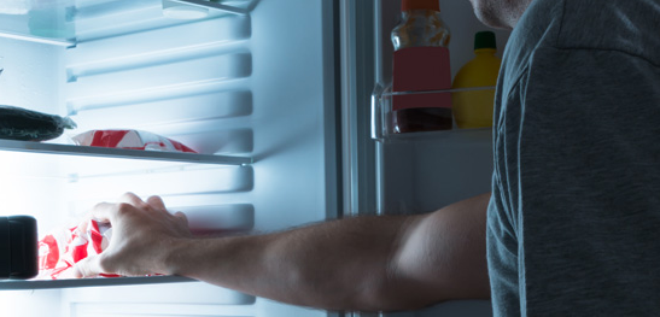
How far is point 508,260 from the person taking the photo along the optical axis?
63cm

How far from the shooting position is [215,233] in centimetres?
187

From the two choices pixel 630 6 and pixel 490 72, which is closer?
pixel 630 6

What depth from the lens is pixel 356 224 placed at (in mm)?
1550

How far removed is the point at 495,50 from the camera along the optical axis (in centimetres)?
148

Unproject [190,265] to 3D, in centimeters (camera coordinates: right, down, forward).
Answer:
(-21, 16, 157)

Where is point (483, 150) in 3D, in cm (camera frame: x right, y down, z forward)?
(24, -1, 163)

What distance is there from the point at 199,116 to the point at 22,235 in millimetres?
568

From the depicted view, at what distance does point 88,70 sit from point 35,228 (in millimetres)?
625

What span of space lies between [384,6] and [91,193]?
2.30ft

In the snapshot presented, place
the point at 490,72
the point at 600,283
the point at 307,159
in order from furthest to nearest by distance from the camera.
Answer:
the point at 307,159 > the point at 490,72 > the point at 600,283

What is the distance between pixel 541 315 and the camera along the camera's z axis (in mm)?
514

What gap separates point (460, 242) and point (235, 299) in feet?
1.91

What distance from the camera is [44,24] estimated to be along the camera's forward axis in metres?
1.83

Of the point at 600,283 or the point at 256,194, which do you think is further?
the point at 256,194

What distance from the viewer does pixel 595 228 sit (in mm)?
502

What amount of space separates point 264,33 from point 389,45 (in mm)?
263

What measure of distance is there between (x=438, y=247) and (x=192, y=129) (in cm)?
65

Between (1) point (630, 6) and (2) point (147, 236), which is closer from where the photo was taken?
(1) point (630, 6)

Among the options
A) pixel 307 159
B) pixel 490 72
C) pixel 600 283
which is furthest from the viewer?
pixel 307 159

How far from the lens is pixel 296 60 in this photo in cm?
175

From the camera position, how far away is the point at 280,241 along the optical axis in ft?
5.10

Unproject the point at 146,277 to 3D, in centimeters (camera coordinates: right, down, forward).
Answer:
(-28, 18, 161)
